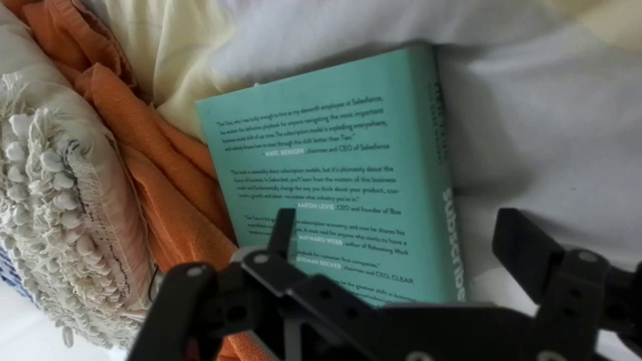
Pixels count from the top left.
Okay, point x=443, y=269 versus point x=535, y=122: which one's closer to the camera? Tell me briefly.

Point x=535, y=122 sits closer.

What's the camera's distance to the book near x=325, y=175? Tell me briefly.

It's 0.201 metres away.

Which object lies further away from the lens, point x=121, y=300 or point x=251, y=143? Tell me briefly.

point x=121, y=300

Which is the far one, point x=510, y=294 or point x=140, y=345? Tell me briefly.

Looks like point x=510, y=294.

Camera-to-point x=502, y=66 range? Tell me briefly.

0.137 metres, roughly.

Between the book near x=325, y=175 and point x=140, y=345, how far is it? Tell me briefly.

0.133 metres or so.

